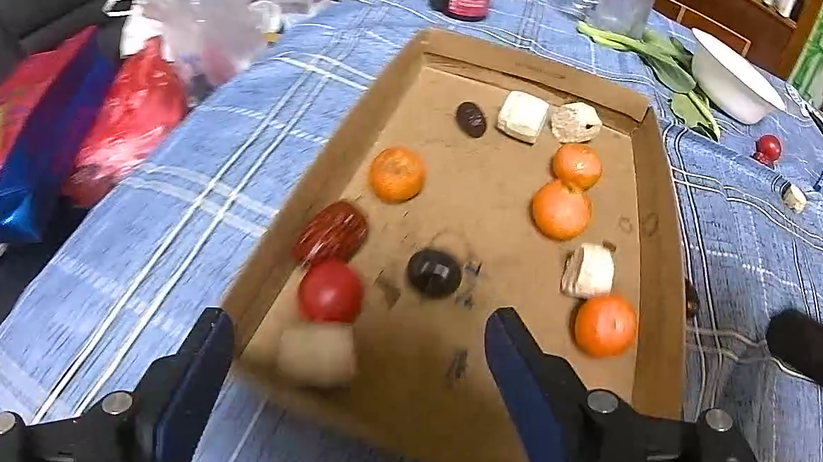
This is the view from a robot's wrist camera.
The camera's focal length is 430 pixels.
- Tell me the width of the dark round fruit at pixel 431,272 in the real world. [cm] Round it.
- My estimate is 3 cm.
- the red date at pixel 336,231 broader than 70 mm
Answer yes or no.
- No.
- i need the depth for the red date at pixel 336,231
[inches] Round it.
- 8 in, roughly.
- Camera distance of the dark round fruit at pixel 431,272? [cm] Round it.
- 20 cm, roughly.
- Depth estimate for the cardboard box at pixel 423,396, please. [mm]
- Close to 178 mm.
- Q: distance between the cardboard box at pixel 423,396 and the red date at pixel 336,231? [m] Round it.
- Close to 0.09 m.
